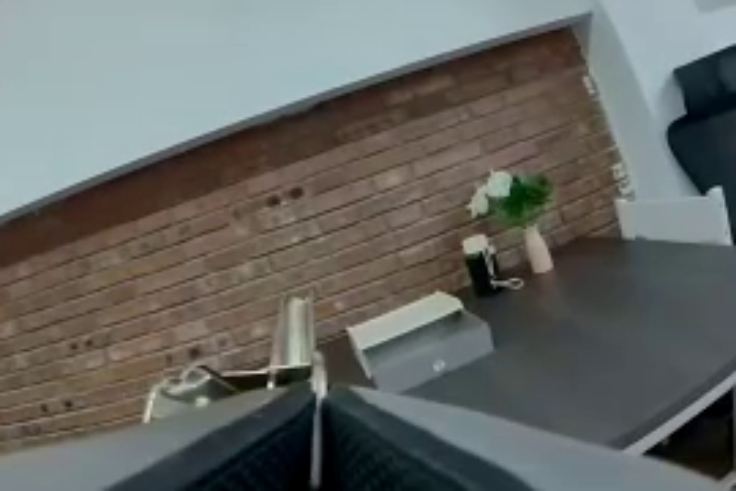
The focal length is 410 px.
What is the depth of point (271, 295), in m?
1.179
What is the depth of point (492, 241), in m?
1.190
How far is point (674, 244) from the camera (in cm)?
80.3
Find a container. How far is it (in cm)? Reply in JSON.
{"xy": [437, 353], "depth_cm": 71.6}
